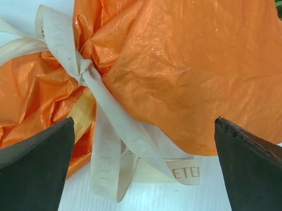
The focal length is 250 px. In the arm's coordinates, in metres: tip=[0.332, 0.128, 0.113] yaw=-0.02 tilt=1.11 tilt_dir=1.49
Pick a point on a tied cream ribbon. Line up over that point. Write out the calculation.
Tied cream ribbon: at (82, 71)
Where the gripper would land: (135, 129)
Gap right in the picture ≈ -0.044 m
Gap up in the picture ≈ 0.044 m
Picture right, in the arm's axes = (cos(yaw), sin(yaw)) = (cos(-0.02), sin(-0.02)) = (1.000, -0.020)
Picture up, in the arm's axes = (-sin(yaw), cos(yaw)) = (0.020, 1.000)
Move = gap right × picture right + gap up × picture up = -0.044 × (1.000, -0.020) + 0.044 × (0.020, 1.000) = (-0.043, 0.045) m
Target = tip + move = (0.332, 0.128) + (-0.043, 0.045) = (0.289, 0.173) m
Distance to move = √((-0.043)² + 0.045²) = 0.062 m
Lined up before the move (within 0.02 m)? 0.062 ≥ 0.02, so no
